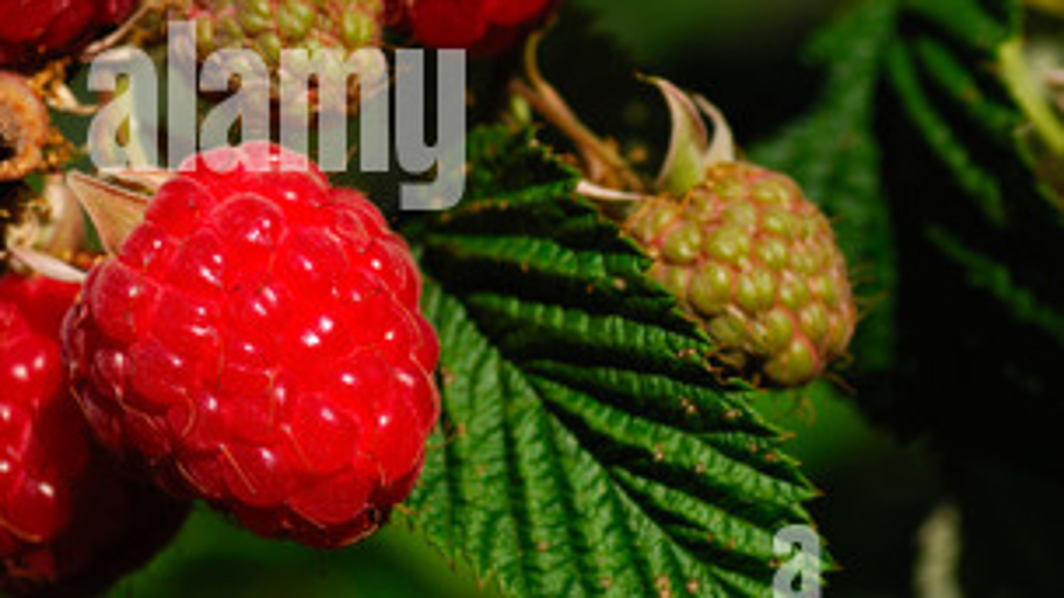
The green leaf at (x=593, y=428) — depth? It's about 13.6 centimeters away.
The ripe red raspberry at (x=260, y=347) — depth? It's about 12.5 centimeters away.
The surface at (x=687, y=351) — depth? It's about 13.1 centimeters away.
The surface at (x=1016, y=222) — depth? It's about 14.9 centimeters away.
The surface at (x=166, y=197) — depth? It's about 12.9 centimeters away.
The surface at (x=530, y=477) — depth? It's about 13.7 centimeters away.
